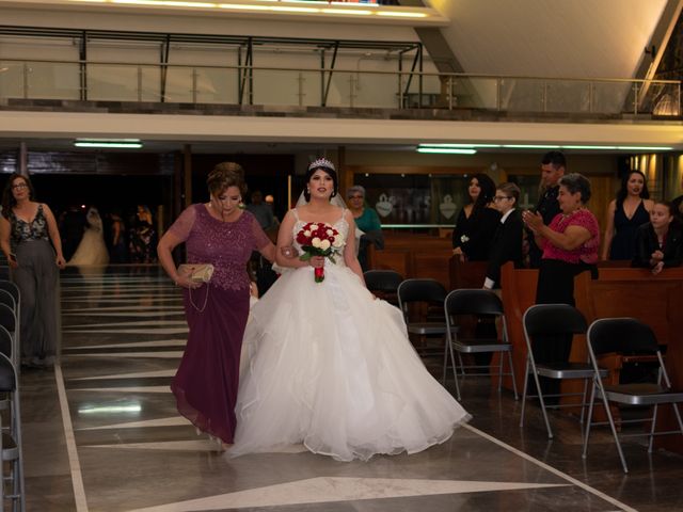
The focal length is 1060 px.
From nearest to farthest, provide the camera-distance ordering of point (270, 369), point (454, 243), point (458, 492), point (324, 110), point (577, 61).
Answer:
point (458, 492)
point (270, 369)
point (454, 243)
point (324, 110)
point (577, 61)

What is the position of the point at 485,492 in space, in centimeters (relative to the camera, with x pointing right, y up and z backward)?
(71, -117, -522)

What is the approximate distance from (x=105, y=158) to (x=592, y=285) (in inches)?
719

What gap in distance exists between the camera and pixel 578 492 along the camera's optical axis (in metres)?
5.21

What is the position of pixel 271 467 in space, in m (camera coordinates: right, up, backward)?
(-0.38, -1.14, -5.72)

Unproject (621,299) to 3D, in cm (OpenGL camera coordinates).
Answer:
(189, -29, -714)

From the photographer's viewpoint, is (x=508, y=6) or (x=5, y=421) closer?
(x=5, y=421)

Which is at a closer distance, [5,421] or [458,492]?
[458,492]

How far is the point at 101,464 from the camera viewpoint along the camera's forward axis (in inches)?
229

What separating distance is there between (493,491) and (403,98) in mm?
15573

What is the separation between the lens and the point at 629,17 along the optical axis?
21.9m

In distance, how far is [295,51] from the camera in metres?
26.5

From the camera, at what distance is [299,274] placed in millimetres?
6496

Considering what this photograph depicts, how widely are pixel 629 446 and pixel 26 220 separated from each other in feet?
17.9

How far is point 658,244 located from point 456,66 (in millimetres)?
20220

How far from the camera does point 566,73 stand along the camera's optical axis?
24906mm

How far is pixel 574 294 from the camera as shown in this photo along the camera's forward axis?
7.21 metres

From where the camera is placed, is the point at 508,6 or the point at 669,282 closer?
the point at 669,282

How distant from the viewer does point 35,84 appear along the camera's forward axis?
60.5 ft

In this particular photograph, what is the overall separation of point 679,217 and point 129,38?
19.5 metres

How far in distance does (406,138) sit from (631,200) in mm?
10625

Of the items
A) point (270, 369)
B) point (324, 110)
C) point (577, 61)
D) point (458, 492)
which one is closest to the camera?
point (458, 492)

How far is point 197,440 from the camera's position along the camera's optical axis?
6430mm
